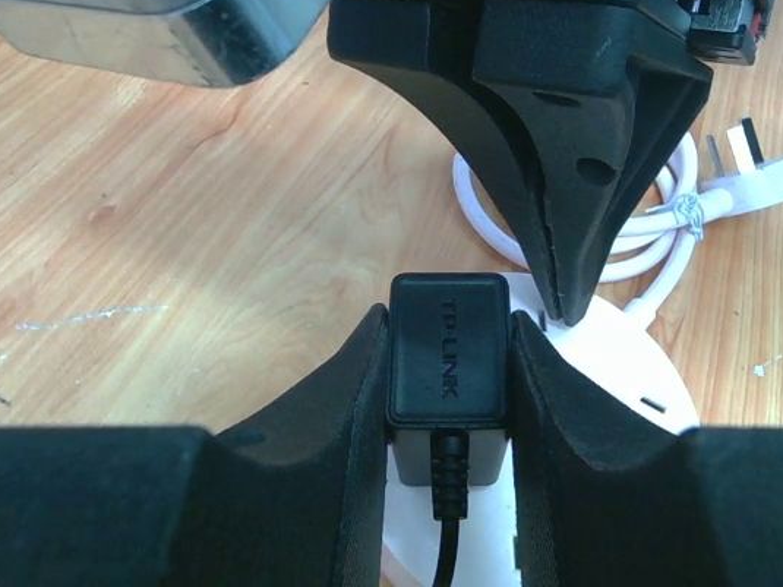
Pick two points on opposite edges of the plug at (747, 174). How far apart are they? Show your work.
Physical size ≈ 3.4 cm
Edge pixels: (726, 132), (764, 208)
Size in pixels = √((764 - 726)² + (208 - 132)²) = 85 px
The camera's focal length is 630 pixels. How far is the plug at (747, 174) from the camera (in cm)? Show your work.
Distance from the camera = focal length × physical size / size in pixels = 630 × 3.4 / 85 = 25.2 cm
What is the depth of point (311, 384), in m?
0.098
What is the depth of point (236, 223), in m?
0.234
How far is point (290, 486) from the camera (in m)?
0.054
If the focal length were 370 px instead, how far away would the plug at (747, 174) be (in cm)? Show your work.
Distance from the camera = focal length × physical size / size in pixels = 370 × 3.4 / 85 = 14.8 cm
